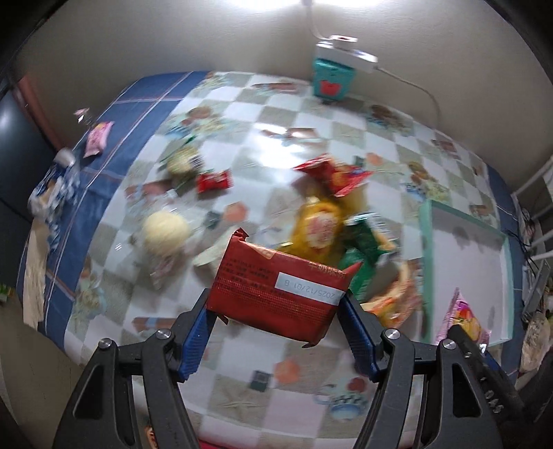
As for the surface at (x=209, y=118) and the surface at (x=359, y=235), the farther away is the surface at (x=209, y=118).
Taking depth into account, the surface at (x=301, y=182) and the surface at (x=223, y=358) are 25 cm apart.
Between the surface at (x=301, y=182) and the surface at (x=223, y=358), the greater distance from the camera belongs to the surface at (x=301, y=182).
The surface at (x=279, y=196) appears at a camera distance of 28 cm.
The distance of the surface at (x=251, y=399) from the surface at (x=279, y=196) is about 26 cm.
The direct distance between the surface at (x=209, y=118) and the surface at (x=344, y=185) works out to 27 cm.
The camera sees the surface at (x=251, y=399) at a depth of 18 cm.
